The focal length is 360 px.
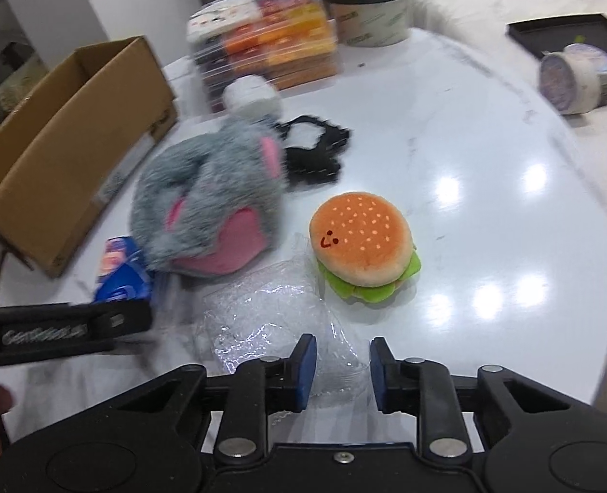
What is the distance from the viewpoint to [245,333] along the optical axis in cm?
19.0

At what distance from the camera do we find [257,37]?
286mm

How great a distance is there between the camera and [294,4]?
0.30m

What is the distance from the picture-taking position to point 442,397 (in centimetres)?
7.1

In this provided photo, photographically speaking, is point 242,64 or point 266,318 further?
point 242,64

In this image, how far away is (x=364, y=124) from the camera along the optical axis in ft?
0.87

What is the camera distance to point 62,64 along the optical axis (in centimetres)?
30.7

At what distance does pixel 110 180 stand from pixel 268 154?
170 millimetres

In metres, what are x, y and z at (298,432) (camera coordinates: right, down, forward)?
(-0.004, 0.092, 0.161)

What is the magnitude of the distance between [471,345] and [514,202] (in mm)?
100

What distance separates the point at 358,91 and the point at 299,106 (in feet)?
0.18

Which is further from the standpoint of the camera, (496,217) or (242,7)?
(242,7)

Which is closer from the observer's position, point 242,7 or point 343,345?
point 343,345

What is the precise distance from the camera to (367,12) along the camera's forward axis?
0.976 ft

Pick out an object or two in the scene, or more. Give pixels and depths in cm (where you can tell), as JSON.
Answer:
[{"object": "crumpled clear plastic bag", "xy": [266, 320]}, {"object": "tape roll", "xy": [574, 79], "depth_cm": 47.6}, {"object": "burger plush", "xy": [362, 243], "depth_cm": 16.8}]

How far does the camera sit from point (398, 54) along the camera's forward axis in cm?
31.5

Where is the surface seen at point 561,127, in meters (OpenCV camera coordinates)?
(0.204, -0.099, 0.223)

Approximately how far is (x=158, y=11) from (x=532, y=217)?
1.42 m
